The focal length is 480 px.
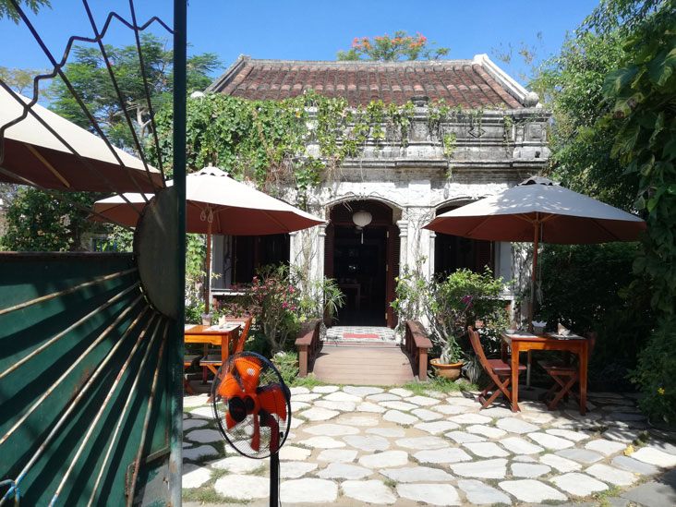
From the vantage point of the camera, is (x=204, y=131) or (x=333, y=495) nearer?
(x=333, y=495)

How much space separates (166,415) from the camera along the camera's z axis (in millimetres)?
1947

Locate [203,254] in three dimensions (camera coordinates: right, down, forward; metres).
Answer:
(-2.56, 0.02, 9.06)

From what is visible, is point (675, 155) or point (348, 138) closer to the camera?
point (675, 155)

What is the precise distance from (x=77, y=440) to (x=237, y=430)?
0.94 meters

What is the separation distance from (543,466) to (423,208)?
19.2 feet

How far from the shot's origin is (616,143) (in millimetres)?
5137

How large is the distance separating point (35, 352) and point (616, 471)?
14.4ft

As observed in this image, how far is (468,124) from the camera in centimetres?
929

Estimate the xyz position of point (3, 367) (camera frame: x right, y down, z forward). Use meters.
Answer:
(-0.95, 0.32, 1.35)

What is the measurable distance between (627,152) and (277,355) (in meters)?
5.25

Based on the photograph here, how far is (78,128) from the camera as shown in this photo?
3.04 meters

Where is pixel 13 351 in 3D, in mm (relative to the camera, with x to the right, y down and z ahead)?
(-945, 285, 1387)

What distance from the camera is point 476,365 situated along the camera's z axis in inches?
262

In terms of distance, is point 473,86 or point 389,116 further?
point 473,86

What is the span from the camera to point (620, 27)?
24.1ft

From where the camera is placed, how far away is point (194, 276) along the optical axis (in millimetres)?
8984

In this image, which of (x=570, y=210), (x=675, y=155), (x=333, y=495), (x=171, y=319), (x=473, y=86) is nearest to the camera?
(x=171, y=319)

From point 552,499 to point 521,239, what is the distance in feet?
14.6

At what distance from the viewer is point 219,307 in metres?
8.19

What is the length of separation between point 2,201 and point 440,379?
1339 cm

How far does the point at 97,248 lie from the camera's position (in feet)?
36.1

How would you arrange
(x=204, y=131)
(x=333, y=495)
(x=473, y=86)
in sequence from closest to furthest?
1. (x=333, y=495)
2. (x=204, y=131)
3. (x=473, y=86)
